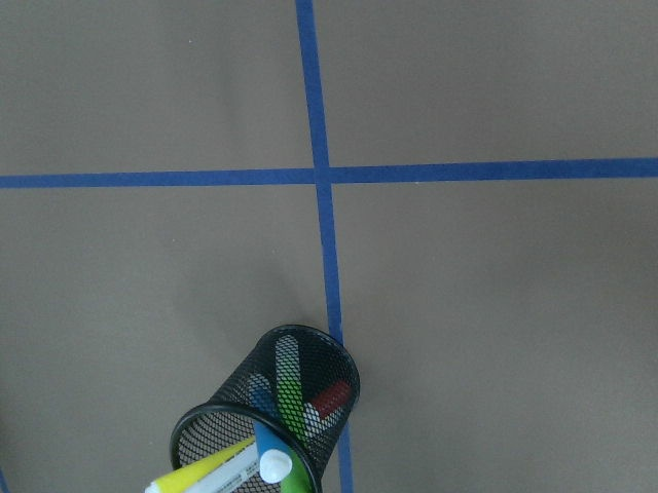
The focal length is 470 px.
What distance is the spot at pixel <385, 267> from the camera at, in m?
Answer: 0.298 m from the camera.
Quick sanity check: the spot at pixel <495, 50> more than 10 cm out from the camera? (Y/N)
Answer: Y
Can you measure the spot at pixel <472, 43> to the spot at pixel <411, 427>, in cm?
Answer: The distance is about 24.7 cm.
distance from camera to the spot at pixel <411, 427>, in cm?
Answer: Roughly 33.0 cm from the viewpoint.
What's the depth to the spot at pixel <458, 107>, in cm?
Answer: The depth is 25.5 cm.
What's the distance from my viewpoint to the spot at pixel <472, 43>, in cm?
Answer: Roughly 24.3 cm from the viewpoint.
